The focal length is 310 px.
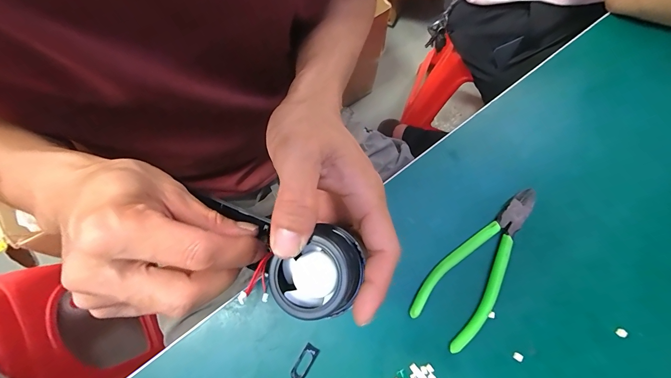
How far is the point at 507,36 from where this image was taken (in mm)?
530

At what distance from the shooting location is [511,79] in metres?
0.534

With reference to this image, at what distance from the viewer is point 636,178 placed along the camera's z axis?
0.329 metres

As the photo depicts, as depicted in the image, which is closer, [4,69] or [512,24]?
[4,69]

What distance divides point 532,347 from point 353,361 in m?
0.150

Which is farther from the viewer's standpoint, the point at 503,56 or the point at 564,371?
the point at 503,56

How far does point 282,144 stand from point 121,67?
0.402 feet

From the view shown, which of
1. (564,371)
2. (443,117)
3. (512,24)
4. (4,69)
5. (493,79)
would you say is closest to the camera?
(4,69)

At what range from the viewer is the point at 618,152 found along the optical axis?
341 millimetres

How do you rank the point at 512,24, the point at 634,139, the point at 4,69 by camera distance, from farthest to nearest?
the point at 512,24 → the point at 634,139 → the point at 4,69

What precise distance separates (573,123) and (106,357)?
1190 mm

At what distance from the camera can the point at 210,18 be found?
21.3cm

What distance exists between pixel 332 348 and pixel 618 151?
14.72 inches

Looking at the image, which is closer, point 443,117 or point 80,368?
point 80,368

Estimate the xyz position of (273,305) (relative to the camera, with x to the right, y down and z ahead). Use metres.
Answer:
(-0.053, 0.099, 0.262)

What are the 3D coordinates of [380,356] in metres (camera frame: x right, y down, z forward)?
(0.037, 0.138, 0.254)

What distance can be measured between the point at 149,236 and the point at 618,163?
17.81 inches

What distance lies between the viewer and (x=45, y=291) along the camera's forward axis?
0.597m

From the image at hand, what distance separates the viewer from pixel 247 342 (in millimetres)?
254

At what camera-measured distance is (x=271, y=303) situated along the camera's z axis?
26.2 centimetres

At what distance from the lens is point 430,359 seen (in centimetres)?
24.9

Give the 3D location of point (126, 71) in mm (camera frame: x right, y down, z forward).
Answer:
(-138, -77, 205)

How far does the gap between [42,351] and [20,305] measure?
0.303 ft
